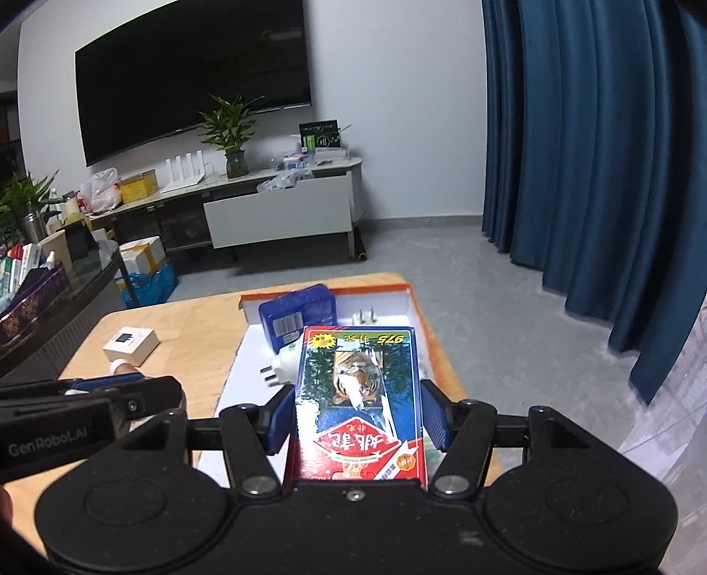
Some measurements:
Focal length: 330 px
Does the point at (x=207, y=170) fall at a range of less than 8ft from the camera? Reply YES or NO.
YES

How far from the point at (x=207, y=170) is the point at (x=612, y=204)?
5.9ft

Is the point at (x=345, y=134) at a shallower depth than the point at (x=612, y=204)? Reply YES or NO.
NO

Estimate the real-world distance between the point at (x=345, y=134) and the point at (x=290, y=34).
2.0ft

